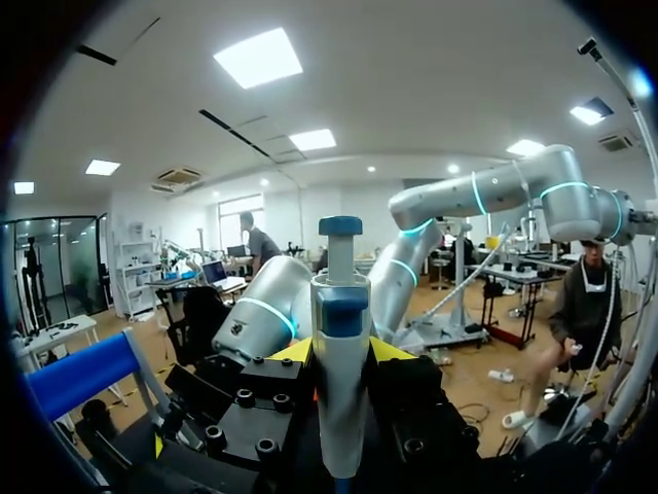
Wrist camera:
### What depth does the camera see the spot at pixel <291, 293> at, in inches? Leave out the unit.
11.6

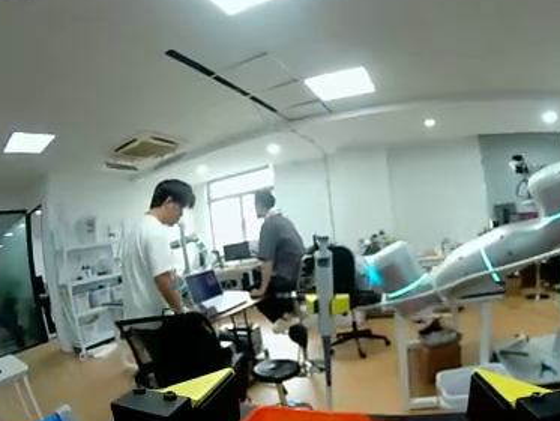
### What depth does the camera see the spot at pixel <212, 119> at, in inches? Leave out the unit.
143.7

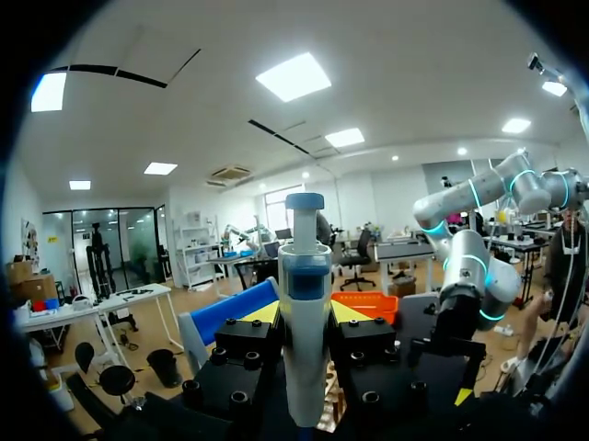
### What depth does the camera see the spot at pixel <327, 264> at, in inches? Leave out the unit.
3.1

